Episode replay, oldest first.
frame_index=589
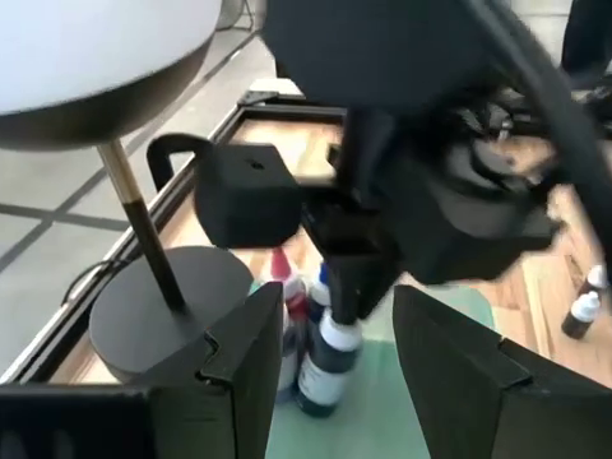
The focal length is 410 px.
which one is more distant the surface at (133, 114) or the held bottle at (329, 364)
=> the held bottle at (329, 364)
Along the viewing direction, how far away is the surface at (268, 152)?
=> approximately 8.4 inches
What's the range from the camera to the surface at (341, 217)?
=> approximately 7.9 inches
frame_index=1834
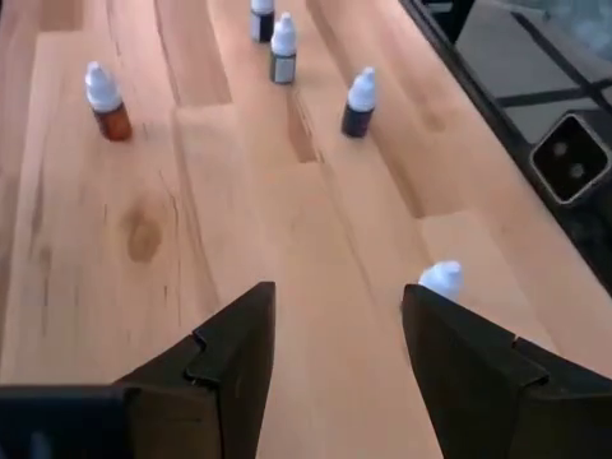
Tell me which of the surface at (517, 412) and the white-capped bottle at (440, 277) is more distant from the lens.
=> the white-capped bottle at (440, 277)
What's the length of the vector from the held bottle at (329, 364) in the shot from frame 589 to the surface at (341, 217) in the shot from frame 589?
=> approximately 4.8 inches
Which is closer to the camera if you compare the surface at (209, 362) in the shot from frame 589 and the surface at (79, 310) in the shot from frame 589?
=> the surface at (209, 362) in the shot from frame 589
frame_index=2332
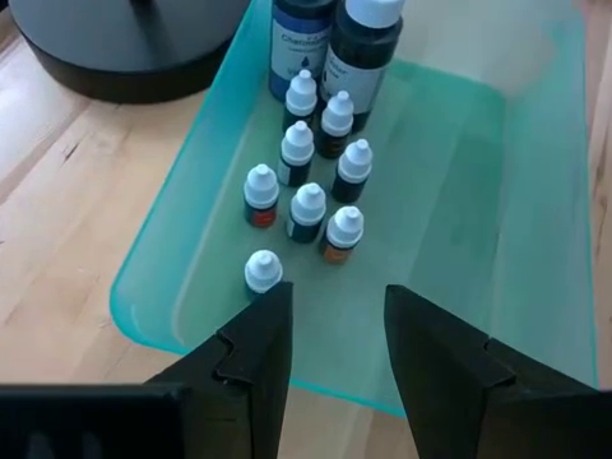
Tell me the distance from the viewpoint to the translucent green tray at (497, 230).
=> approximately 10.0 inches
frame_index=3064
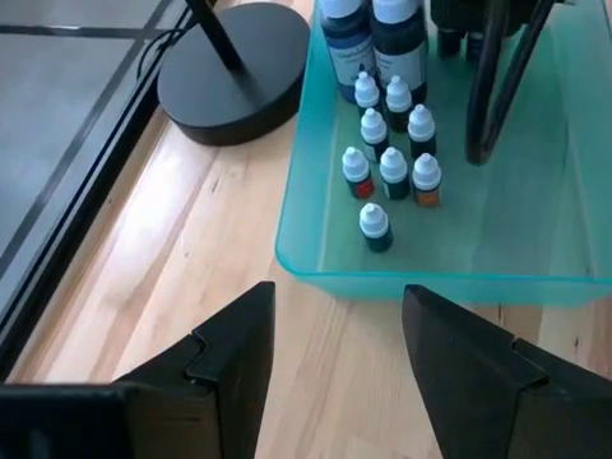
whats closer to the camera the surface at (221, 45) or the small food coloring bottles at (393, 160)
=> the small food coloring bottles at (393, 160)
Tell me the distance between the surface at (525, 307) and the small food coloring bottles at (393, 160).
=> approximately 4.7 inches
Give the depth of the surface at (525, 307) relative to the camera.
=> approximately 9.6 inches
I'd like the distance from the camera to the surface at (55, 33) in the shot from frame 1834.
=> approximately 12.5 inches
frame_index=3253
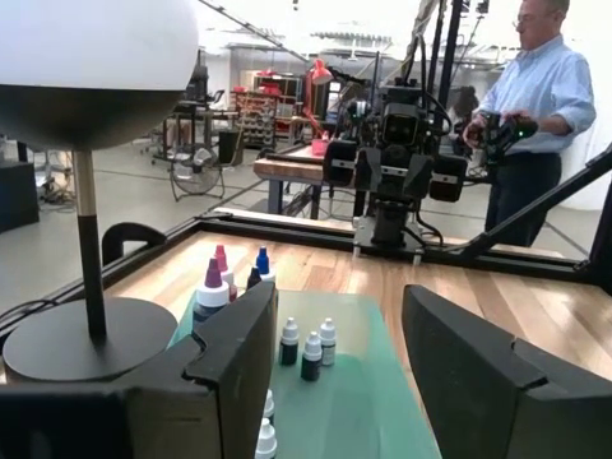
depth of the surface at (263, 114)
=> approximately 194.1 inches
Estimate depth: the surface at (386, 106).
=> approximately 22.9 inches
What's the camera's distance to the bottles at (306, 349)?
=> approximately 15.7 inches
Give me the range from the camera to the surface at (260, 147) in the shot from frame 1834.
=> approximately 10.7 inches
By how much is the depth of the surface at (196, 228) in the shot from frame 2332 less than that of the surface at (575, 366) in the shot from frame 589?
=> 4.2 inches
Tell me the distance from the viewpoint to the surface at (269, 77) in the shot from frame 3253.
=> approximately 189.2 inches
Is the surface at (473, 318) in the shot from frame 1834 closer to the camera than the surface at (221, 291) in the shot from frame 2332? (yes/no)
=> yes
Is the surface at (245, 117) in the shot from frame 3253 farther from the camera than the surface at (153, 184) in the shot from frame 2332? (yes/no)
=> yes
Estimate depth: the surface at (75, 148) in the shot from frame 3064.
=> approximately 72.3 inches
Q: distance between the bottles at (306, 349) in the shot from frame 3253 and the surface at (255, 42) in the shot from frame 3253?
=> approximately 200.9 inches
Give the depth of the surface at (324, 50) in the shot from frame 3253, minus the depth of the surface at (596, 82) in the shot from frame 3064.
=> 171.5 inches
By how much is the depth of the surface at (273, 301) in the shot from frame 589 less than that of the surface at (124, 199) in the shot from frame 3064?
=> 11.2 inches
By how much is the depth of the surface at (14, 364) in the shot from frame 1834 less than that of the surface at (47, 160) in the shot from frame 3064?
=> 66.6 inches
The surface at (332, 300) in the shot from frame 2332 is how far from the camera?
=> approximately 8.9 inches
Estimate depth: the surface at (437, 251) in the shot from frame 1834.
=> approximately 9.4 inches
